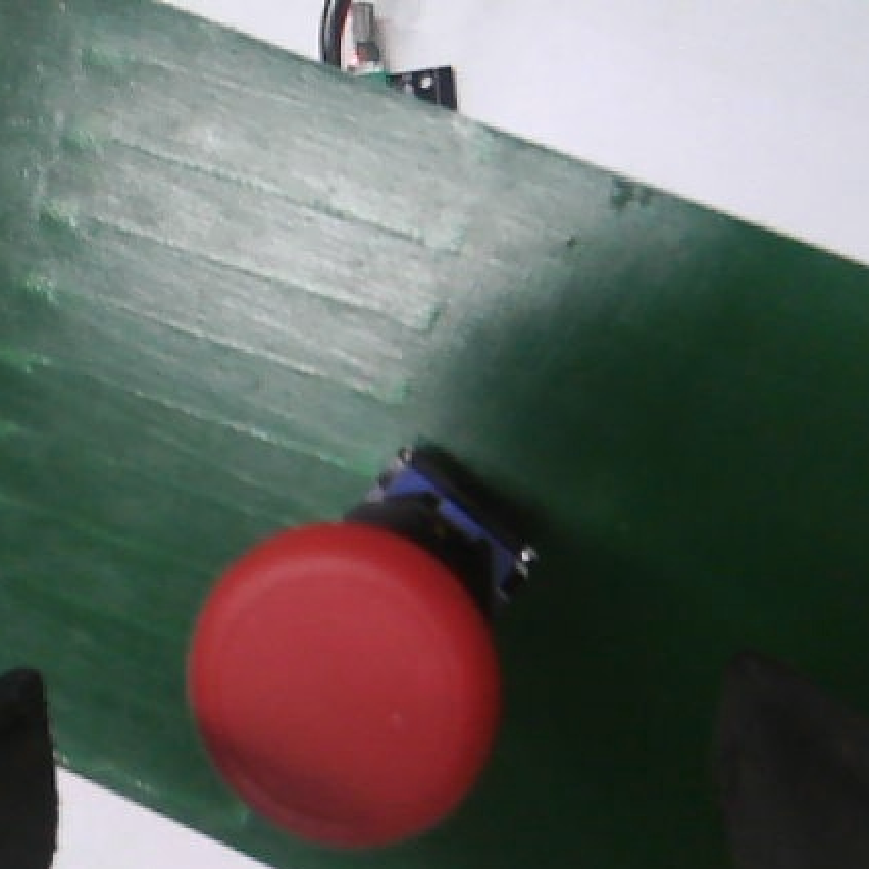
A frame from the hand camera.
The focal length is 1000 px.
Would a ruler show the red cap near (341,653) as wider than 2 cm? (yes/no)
Yes.
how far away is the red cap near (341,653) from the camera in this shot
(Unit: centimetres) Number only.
11.1
